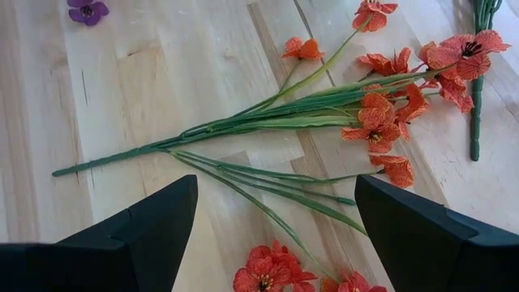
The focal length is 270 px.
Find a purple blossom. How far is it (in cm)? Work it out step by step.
Location: (87, 12)
Edges: (69, 12), (108, 12)
Size in pixels = 108 - 69 = 39 px
Actual size ≈ 3.6 cm
Distance from the camera = focal length × actual size / size in pixels = 270 × 3.6 / 39 = 24.9 cm
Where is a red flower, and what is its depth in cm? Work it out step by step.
Location: (305, 51)
Edges: (285, 46), (318, 49)
Size in pixels = √((318 - 285)² + (49 - 46)²) = 33 px
Actual size ≈ 2.8 cm
Distance from the camera = focal length × actual size / size in pixels = 270 × 2.8 / 33 = 22.9 cm
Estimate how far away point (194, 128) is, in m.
0.221
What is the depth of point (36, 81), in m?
0.245
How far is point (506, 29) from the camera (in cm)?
22.8
